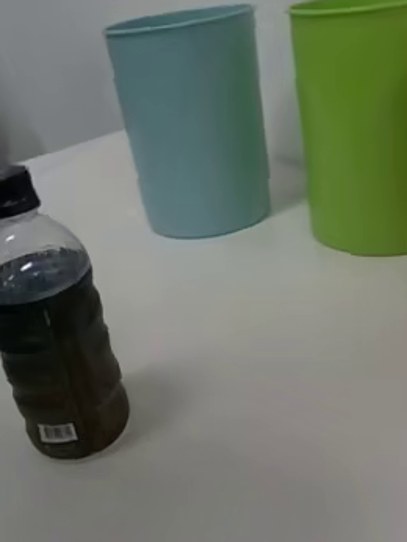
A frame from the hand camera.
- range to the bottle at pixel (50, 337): 35.2 cm
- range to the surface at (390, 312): 49.5 cm
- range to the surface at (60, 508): 36.0 cm
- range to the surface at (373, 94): 51.6 cm
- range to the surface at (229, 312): 53.3 cm
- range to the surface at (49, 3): 128.9 cm
